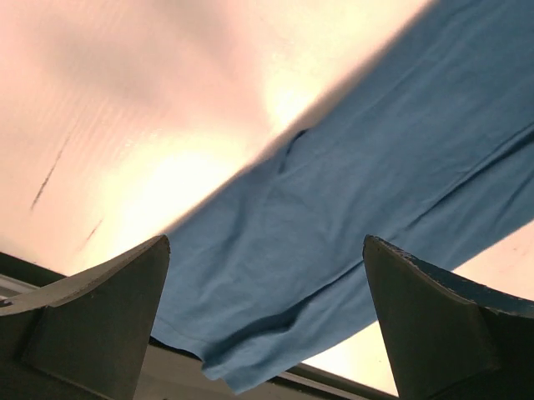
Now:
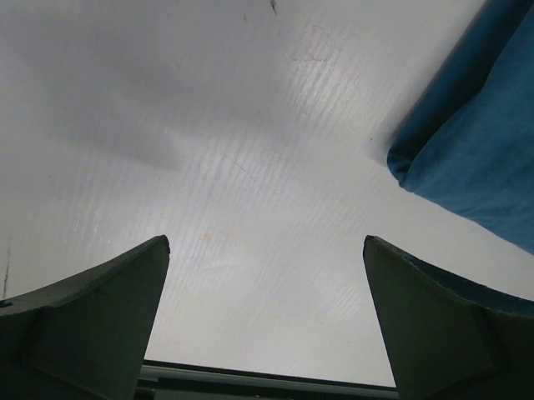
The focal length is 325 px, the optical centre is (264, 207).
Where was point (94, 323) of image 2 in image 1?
on the gripper
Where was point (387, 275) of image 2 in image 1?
on the gripper
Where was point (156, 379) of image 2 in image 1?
hidden
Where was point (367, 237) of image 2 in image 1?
on the gripper
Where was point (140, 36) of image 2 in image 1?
out of view
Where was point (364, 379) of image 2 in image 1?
[335, 367]
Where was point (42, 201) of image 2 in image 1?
[110, 109]
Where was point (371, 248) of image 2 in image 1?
on the gripper
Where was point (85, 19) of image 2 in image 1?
out of view
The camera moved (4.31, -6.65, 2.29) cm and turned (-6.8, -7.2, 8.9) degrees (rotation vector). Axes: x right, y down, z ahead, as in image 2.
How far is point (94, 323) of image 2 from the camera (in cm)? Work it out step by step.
Match in image 1: it moves with the camera, so can't triangulate
Estimated depth ≈ 8.6 cm
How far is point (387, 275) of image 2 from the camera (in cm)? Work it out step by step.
Match in image 1: it moves with the camera, so can't triangulate
Estimated depth ≈ 11.7 cm
